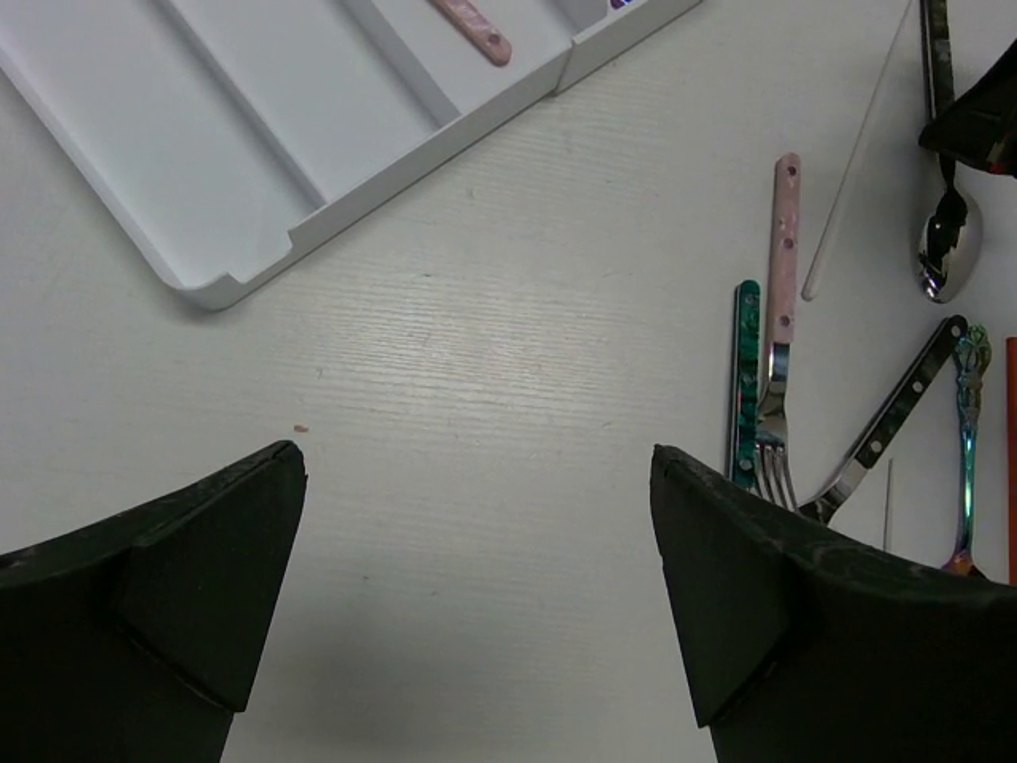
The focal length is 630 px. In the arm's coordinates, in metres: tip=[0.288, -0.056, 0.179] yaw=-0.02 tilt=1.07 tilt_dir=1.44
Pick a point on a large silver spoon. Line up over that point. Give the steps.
Large silver spoon: pixel (947, 253)
Where the gripper would land: (425, 479)
Error right in the image ≈ 0.307 m
Error up in the image ≈ 0.133 m
Image right, in the arm's axes = (cos(yaw), sin(yaw)) = (cos(-0.02), sin(-0.02)) = (1.000, -0.020)
Image up, in the arm's axes = (-sin(yaw), cos(yaw)) = (0.020, 1.000)
Move = error right × image right + error up × image up = 0.307 × (1.000, -0.020) + 0.133 × (0.020, 1.000) = (0.310, 0.127) m
New position = tip + move = (0.288, -0.056) + (0.310, 0.127) = (0.598, 0.071) m
Length of the move = √(0.310² + 0.127²) = 0.335 m
Lined up before the move (within 0.02 m)? 0.335 ≥ 0.02, so no
